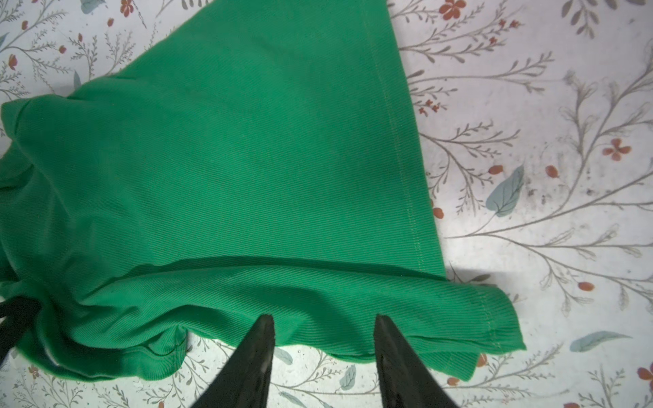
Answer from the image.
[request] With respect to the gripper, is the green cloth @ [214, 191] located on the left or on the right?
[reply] left
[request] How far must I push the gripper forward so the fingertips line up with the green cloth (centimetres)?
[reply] 11.4 centimetres
